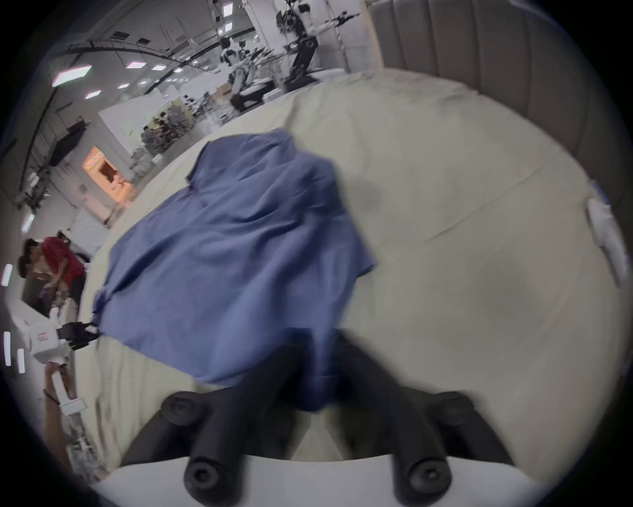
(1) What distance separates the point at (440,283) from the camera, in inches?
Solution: About 4.1 inches.
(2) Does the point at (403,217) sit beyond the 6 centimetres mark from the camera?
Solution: Yes.
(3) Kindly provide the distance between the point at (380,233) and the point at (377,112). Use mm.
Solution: About 250 millimetres apart.
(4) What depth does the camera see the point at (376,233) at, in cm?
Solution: It's 13.5 centimetres away.
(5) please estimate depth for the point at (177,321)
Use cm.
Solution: About 13.9 centimetres.
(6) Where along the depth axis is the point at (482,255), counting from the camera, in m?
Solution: Close to 0.100 metres.
